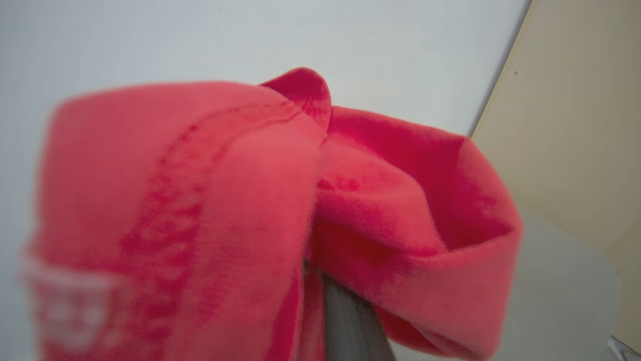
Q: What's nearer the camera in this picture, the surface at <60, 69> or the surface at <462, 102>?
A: the surface at <60, 69>
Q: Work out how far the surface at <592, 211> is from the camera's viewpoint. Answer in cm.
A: 60.0 cm
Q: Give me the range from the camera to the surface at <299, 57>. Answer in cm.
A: 43.5 cm
